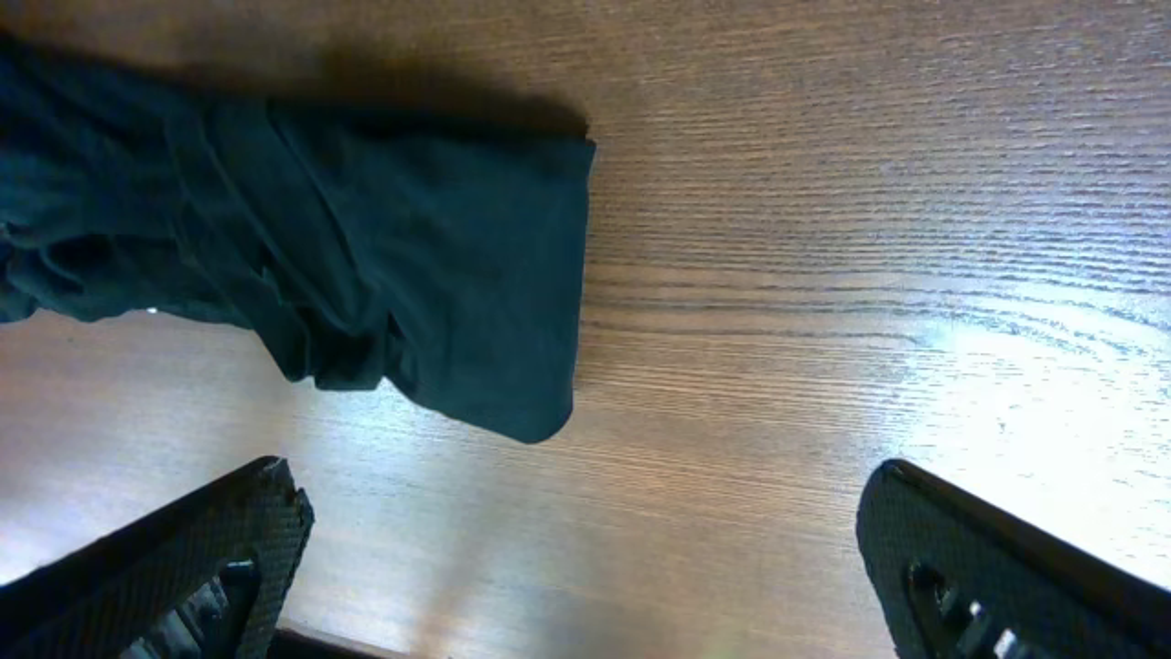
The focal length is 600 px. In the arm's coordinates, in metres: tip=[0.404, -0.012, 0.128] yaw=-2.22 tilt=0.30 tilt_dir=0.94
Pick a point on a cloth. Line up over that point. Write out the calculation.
Cloth: at (363, 231)
Going straight down, the gripper lands at: (695, 268)
Gap right in the picture ≈ -0.108 m
Gap up in the picture ≈ 0.016 m
Picture right, in the arm's axes = (cos(yaw), sin(yaw)) = (cos(-2.22), sin(-2.22)) = (-0.605, -0.797)
Picture up, in the arm's axes = (-sin(yaw), cos(yaw)) = (0.797, -0.605)
Move = gap right × picture right + gap up × picture up = -0.108 × (-0.605, -0.797) + 0.016 × (0.797, -0.605) = (0.078, 0.076) m
Goal = tip + move = (0.404, -0.012) + (0.078, 0.076) = (0.482, 0.064) m
Distance to move = √(0.078² + 0.076²) = 0.109 m
Lined up already (within 0.02 m)? 0.109 ≥ 0.02, so no
